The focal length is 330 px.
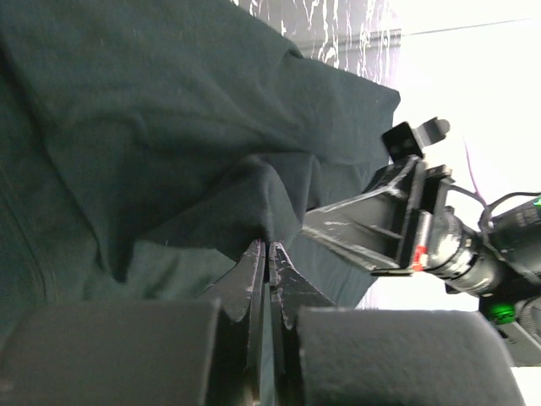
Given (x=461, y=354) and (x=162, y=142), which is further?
(x=162, y=142)

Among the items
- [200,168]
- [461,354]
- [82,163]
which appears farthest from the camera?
[200,168]

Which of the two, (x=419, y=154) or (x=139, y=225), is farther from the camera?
(x=419, y=154)

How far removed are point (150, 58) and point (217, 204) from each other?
85mm

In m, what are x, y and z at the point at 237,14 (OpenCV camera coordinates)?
(-0.024, -0.133, 0.228)

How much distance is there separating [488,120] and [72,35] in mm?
773

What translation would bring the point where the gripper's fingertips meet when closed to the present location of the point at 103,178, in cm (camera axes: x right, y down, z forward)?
(-8.4, -3.3, 1.7)

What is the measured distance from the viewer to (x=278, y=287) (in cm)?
9.1

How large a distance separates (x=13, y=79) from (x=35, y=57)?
0.48 inches

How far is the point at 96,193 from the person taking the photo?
164 mm

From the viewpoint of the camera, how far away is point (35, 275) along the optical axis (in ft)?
0.475

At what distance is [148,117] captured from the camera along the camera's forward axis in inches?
7.11

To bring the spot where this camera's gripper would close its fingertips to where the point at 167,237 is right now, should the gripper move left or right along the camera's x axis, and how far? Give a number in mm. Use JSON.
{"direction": "left", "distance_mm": 56}

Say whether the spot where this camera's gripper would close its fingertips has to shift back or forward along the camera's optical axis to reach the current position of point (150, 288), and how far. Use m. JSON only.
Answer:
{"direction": "forward", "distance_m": 0.052}

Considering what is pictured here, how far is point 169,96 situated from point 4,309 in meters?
0.129

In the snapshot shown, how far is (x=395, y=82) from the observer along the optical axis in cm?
68.6

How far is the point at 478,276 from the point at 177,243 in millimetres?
263

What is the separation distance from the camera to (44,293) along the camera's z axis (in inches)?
5.85

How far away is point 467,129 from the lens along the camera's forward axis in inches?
27.76

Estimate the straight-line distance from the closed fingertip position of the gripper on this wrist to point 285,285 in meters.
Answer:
0.057

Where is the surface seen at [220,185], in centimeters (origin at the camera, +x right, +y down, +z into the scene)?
(-3.6, -1.4, 23.2)

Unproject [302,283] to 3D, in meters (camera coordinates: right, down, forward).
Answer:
(0.009, 0.022, 0.094)

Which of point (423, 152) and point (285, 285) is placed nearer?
point (285, 285)

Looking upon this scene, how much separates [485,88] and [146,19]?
735 mm

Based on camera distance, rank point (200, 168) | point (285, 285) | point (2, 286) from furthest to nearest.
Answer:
point (200, 168) → point (2, 286) → point (285, 285)

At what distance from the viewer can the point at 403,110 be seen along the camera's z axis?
758 mm

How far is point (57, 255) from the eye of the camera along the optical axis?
0.151 metres
